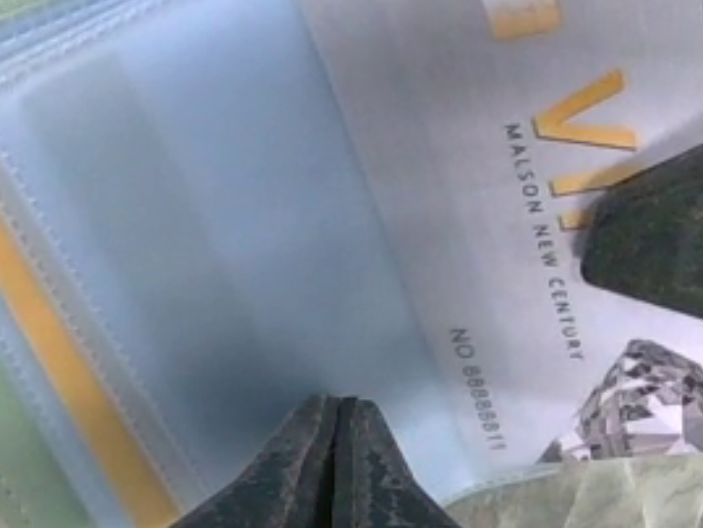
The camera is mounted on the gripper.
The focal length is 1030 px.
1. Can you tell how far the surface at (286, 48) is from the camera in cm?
13.6 cm.
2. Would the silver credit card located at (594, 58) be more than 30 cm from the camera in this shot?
No.
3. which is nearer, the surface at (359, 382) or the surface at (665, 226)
The surface at (665, 226) sits closer.
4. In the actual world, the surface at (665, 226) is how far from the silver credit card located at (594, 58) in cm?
They're about 2.2 cm apart.
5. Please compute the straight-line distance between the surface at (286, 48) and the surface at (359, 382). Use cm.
Somewhere around 5.2 cm.
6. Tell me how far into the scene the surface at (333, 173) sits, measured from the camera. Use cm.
It's roughly 14.4 cm from the lens.
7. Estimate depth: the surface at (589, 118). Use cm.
I'd estimate 13.0 cm.
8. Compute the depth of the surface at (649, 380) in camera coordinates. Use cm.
14.7 cm, roughly.
